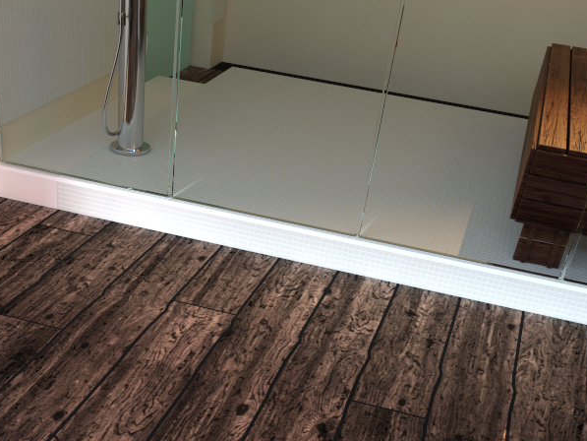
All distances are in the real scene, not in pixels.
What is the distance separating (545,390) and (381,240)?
77 cm

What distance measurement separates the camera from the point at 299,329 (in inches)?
103

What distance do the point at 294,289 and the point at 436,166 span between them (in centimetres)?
60

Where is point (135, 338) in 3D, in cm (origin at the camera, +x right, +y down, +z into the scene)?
(-45, 34, 248)

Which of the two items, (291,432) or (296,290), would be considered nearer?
(291,432)

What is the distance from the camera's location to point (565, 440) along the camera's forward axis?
226 centimetres

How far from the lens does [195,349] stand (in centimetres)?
246

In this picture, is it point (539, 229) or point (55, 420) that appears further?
point (539, 229)

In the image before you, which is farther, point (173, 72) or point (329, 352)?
point (173, 72)

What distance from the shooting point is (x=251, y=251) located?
10.1ft

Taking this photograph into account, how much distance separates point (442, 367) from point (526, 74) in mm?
886

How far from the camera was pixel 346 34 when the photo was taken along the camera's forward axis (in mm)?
2697

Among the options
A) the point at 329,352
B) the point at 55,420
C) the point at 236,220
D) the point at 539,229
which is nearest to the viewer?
the point at 55,420

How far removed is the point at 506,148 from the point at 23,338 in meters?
1.54

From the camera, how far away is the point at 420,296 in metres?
2.90

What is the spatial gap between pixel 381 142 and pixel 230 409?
104 centimetres

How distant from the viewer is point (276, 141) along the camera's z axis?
2.90 m

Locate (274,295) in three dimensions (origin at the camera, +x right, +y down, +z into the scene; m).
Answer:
(-0.06, 0.24, 2.80)

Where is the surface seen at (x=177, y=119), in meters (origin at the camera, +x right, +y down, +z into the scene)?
(-0.39, -0.33, 2.96)

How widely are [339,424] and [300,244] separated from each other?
36.0 inches

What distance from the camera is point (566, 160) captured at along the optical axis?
2665 mm

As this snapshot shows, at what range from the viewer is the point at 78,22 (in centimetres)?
292

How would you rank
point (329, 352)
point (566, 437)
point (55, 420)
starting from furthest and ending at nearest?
point (329, 352) → point (566, 437) → point (55, 420)
